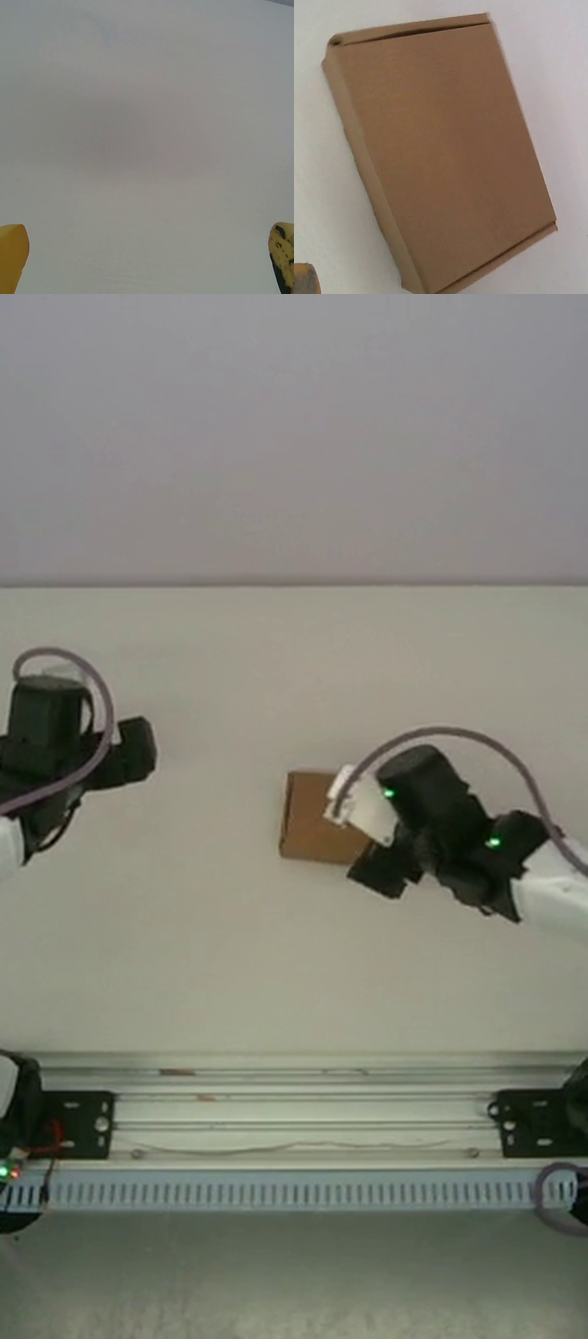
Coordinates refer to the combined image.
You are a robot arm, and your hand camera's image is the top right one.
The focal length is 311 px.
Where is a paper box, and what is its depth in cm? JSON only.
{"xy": [441, 150], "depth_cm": 17.0}
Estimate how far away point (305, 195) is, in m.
0.18
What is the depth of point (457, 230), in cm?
17.2
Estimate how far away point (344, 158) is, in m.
0.19
